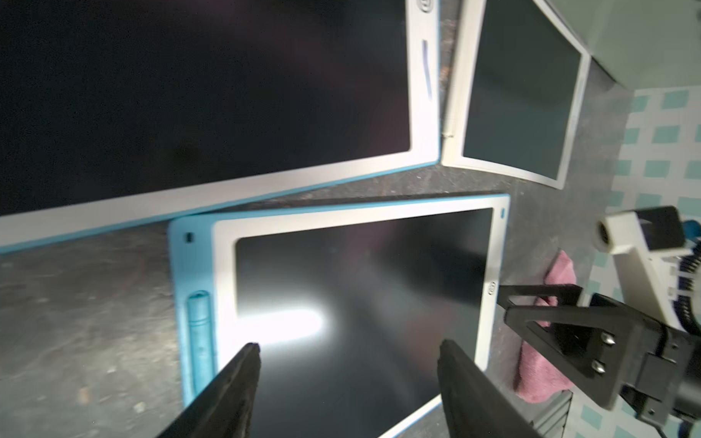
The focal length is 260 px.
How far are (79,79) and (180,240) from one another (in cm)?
6.3

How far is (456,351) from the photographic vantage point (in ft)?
0.28

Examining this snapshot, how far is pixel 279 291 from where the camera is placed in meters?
0.14

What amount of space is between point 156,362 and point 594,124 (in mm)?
546

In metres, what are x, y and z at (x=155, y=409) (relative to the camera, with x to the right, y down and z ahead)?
(-0.091, 0.083, 0.120)

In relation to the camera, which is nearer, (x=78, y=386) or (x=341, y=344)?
(x=78, y=386)

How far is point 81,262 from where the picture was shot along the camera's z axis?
0.10m

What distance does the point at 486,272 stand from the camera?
0.27 meters

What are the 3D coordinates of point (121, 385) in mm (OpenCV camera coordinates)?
(-99, 67, 111)

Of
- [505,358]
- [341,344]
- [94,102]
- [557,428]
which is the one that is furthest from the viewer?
[557,428]

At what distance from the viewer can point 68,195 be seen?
0.298 feet

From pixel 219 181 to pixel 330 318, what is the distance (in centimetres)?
10.3

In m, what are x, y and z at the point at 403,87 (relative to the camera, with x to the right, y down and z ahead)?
(0.034, -0.080, 0.166)

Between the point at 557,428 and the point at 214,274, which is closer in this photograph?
the point at 214,274

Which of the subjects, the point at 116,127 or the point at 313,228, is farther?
the point at 313,228

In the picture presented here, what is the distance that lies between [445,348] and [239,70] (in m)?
0.14

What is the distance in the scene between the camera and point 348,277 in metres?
0.17

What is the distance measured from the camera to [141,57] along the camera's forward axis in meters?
0.10

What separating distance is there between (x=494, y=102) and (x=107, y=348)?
0.965ft

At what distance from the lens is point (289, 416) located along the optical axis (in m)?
0.16

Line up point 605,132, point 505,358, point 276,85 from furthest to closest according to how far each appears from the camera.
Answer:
point 605,132 → point 505,358 → point 276,85

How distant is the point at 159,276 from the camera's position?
0.11 metres

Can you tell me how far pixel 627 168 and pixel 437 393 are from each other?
56.5 centimetres
